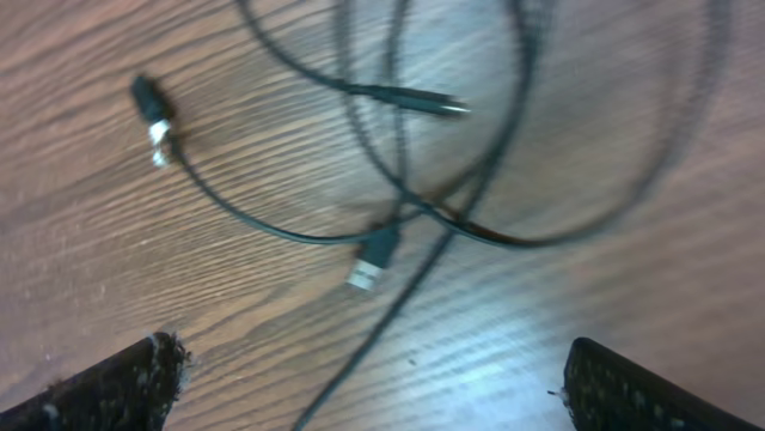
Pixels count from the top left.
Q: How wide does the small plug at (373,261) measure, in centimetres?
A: Around 1.4 centimetres across.
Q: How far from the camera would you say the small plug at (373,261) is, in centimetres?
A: I'd estimate 17.9 centimetres.
